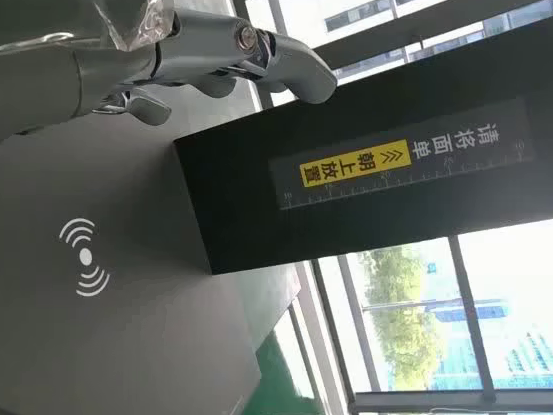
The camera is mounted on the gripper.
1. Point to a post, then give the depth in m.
(406, 175), 0.37 m
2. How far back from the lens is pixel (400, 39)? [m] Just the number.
2.49
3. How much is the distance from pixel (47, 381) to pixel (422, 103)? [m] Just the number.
0.32
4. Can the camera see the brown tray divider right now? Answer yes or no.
no
